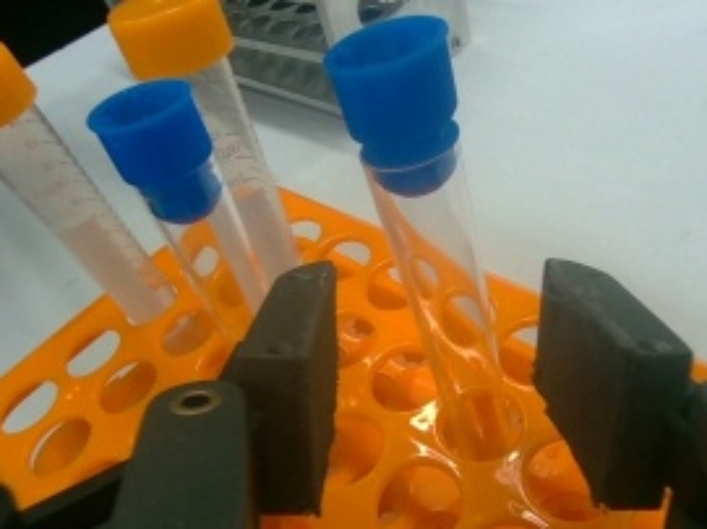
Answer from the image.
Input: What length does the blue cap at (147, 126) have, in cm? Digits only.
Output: 2.2
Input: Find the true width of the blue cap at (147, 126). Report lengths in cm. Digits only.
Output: 1.5
